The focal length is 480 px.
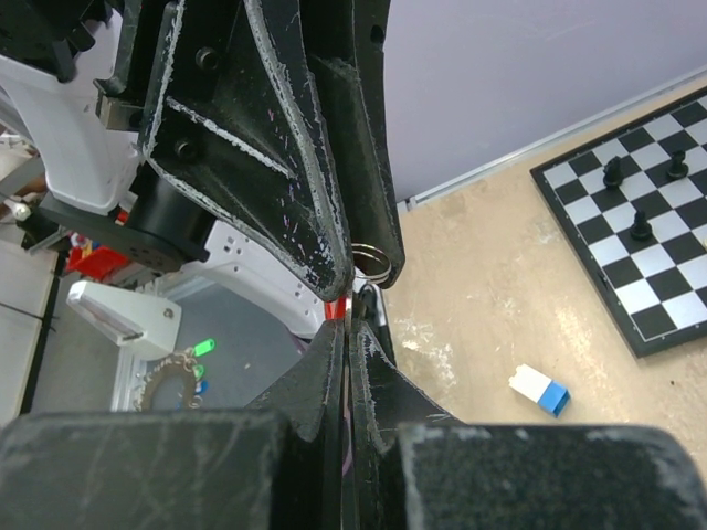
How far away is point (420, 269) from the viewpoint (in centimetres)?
75.7

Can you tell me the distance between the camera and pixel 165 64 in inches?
5.56

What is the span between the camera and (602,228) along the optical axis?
627 millimetres

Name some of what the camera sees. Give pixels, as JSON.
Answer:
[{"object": "keyring", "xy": [372, 256]}]

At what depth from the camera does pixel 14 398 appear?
7.907 feet

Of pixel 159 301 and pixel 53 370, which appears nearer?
pixel 159 301

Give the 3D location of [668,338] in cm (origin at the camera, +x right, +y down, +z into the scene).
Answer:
(35.0, 8.2, 52.8)

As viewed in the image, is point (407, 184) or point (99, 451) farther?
point (407, 184)

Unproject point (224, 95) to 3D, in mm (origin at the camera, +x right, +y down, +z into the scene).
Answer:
(-40, -53, 150)

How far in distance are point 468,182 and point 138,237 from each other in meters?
0.550

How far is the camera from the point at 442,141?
807mm

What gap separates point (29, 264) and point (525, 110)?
300.0cm

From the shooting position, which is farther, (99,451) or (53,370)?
(53,370)

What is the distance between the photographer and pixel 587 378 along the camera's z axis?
566 millimetres

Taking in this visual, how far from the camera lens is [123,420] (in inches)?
1.37

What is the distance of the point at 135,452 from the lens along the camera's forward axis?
3.2cm

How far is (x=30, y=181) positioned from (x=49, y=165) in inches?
35.20

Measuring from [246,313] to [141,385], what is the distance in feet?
0.860
